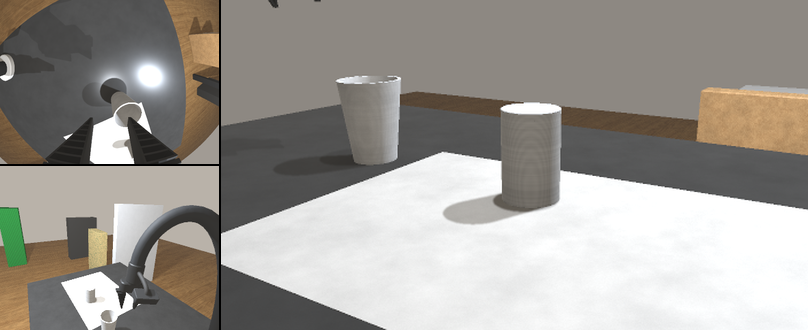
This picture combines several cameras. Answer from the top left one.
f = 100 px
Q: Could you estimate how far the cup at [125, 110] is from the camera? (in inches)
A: 12
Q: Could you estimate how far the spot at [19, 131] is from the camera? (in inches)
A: 12
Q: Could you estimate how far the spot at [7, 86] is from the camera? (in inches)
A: 9
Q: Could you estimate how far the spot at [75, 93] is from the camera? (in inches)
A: 11
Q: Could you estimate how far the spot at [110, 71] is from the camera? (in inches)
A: 11
